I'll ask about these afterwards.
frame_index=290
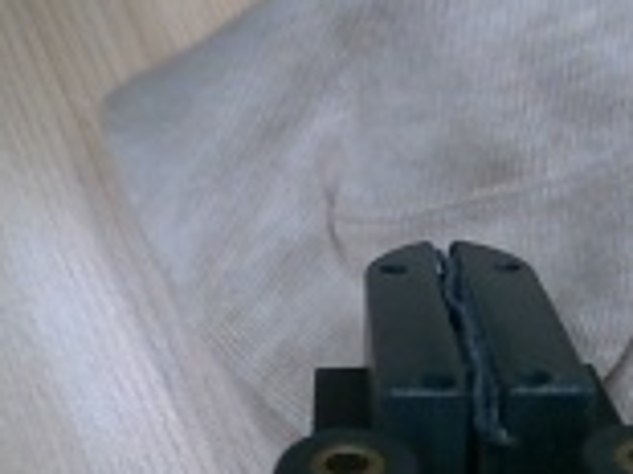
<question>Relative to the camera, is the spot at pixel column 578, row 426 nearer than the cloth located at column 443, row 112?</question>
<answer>yes</answer>
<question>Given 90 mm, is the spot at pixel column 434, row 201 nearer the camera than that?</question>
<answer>no</answer>
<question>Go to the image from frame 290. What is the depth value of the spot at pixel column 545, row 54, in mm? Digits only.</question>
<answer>152</answer>
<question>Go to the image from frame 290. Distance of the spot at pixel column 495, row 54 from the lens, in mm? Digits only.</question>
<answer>154</answer>
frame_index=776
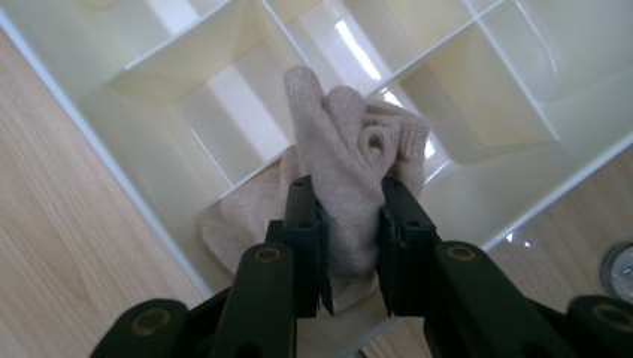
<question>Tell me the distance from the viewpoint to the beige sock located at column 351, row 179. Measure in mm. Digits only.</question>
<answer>82</answer>
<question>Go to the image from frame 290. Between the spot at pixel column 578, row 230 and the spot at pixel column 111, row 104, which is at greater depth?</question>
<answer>spot at pixel column 111, row 104</answer>
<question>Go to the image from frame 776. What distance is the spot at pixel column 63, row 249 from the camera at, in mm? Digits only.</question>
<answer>164</answer>
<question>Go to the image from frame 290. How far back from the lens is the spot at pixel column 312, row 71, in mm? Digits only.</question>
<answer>159</answer>
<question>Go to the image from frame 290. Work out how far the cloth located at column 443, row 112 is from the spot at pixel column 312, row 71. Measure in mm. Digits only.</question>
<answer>25</answer>
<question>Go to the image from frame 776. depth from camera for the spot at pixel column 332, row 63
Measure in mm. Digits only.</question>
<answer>167</answer>
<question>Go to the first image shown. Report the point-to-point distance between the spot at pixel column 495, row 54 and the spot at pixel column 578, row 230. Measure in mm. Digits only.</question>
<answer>35</answer>
